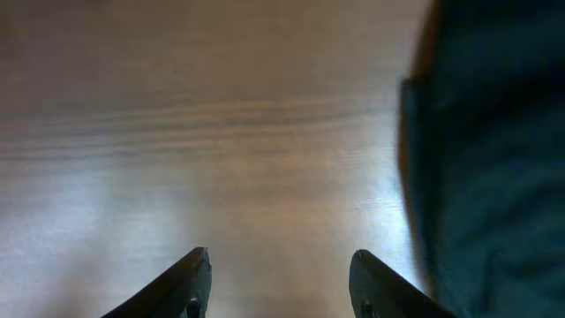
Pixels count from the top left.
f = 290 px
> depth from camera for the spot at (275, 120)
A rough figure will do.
22 centimeters
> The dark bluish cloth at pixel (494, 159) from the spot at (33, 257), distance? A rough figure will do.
44 centimeters
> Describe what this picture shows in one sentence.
Two black gripper fingers reach in from the bottom over a blurry brown wooden surface, with a dark bluish cloth lying along the right side.
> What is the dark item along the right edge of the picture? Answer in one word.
Cloth
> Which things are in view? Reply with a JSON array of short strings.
["brown wooden surface", "dark cloth", "two black gripper fingers"]
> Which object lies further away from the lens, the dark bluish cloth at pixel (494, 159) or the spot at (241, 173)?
the spot at (241, 173)
